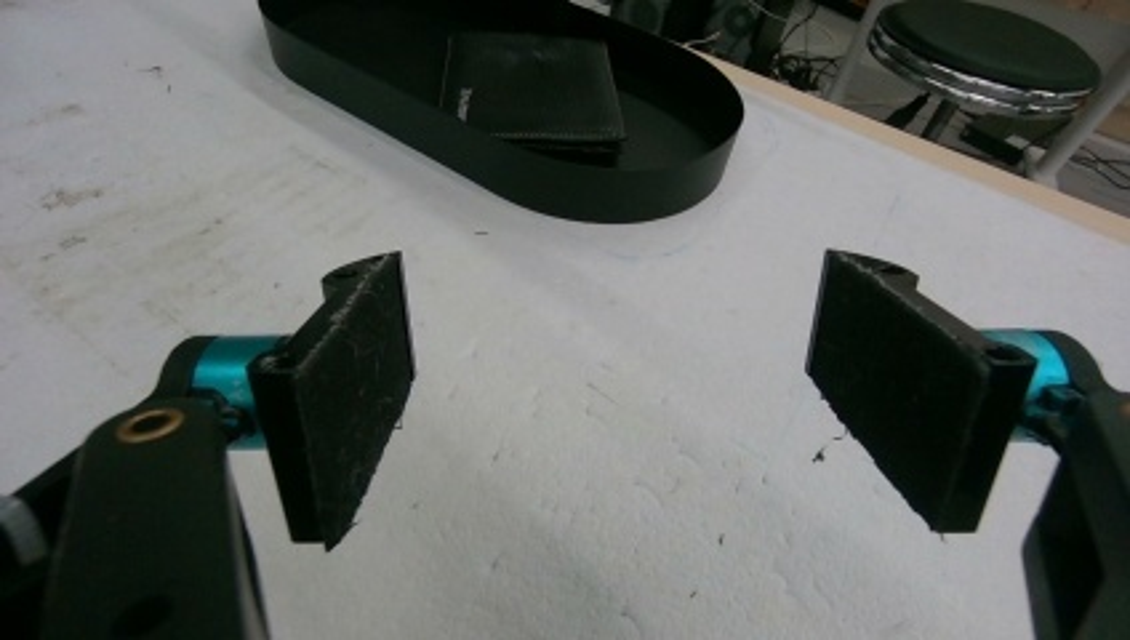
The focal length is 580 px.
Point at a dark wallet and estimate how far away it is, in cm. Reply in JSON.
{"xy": [529, 84], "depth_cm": 31.4}
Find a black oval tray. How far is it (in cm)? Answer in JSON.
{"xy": [358, 49], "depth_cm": 35.6}
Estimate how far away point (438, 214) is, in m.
0.258
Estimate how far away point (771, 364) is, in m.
0.221
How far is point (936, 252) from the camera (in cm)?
28.2
